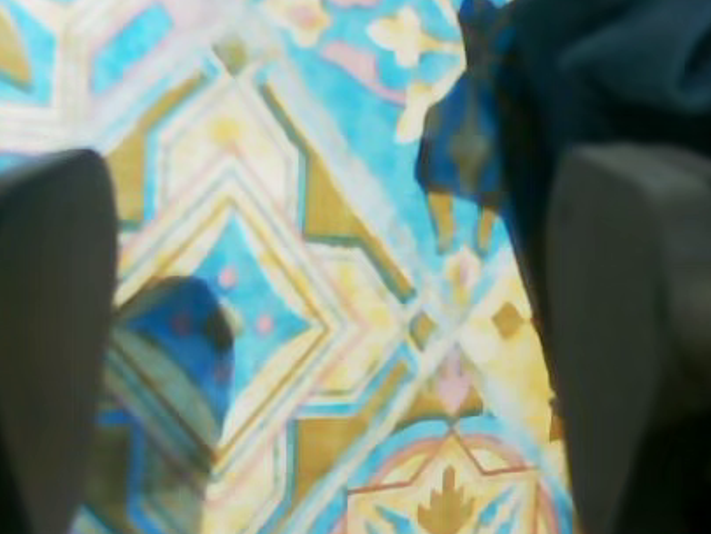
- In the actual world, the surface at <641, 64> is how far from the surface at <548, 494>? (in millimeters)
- It comes to 108 mm.
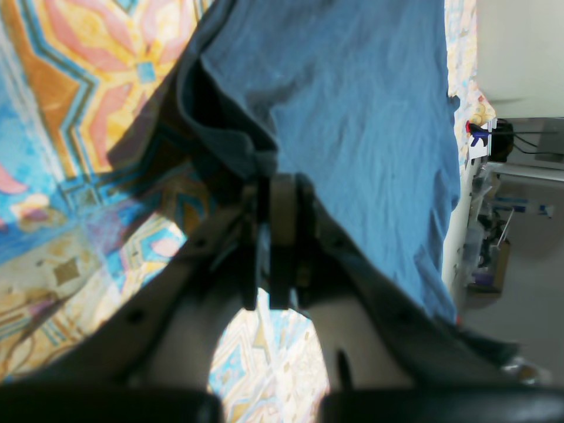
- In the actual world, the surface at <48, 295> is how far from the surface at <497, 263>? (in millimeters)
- It comes to 2221 mm.
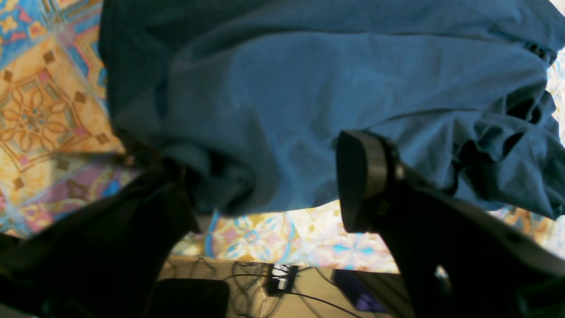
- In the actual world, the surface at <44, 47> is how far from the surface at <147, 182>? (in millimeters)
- It comes to 184 mm.
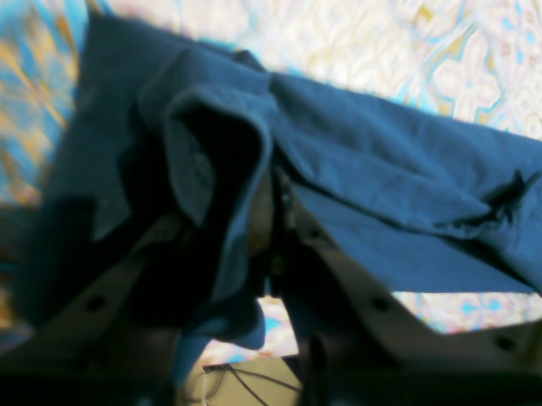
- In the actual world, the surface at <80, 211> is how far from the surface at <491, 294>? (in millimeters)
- It comes to 327 mm.
